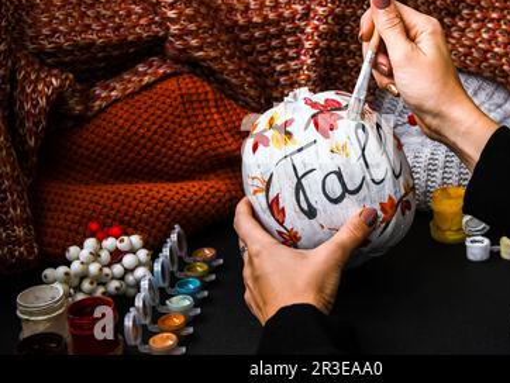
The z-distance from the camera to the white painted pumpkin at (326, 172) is 1.064 m.
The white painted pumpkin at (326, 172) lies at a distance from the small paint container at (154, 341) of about 0.228 m.
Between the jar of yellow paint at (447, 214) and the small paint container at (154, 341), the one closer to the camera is the small paint container.
